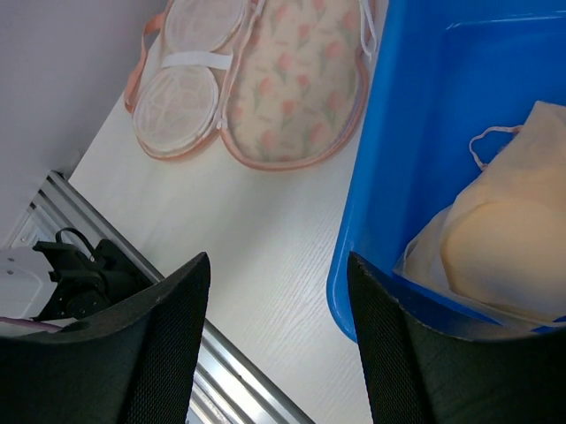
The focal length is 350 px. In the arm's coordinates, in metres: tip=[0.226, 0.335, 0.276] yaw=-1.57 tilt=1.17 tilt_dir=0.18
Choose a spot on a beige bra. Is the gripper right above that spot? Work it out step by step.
Beige bra: pixel (505, 238)
Spot straight below the gripper: (370, 288)
Error right in the picture ≈ 0.126 m
Error up in the picture ≈ 0.037 m
Picture right, in the arm's axes = (cos(yaw), sin(yaw)) = (cos(-1.57), sin(-1.57)) = (0.001, -1.000)
Picture up, in the arm's axes = (-sin(yaw), cos(yaw)) = (1.000, 0.001)
Move = error right · picture right + error up · picture up = 0.126 · (0.001, -1.000) + 0.037 · (1.000, 0.001) = (0.037, -0.126) m
Target = tip + move = (0.226, 0.335) + (0.037, -0.126) = (0.263, 0.209) m
Length of the move = √(0.037² + (-0.126)²) = 0.131 m
Lined up (within 0.02 m)? 0.131 ≥ 0.02, so no
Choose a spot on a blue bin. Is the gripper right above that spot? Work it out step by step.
Blue bin: pixel (398, 132)
Spot straight below the gripper: (370, 288)
Error right in the picture ≈ 0.048 m
Error up in the picture ≈ 0.138 m
Picture right, in the arm's axes = (cos(yaw), sin(yaw)) = (cos(-1.57), sin(-1.57)) = (0.001, -1.000)
Picture up, in the arm's axes = (-sin(yaw), cos(yaw)) = (1.000, 0.001)
Move = error right · picture right + error up · picture up = 0.048 · (0.001, -1.000) + 0.138 · (1.000, 0.001) = (0.138, -0.048) m
Target = tip + move = (0.226, 0.335) + (0.138, -0.048) = (0.364, 0.287) m
Length of the move = √(0.138² + (-0.048)²) = 0.146 m
Lined up (within 0.02 m)? 0.146 ≥ 0.02, so no
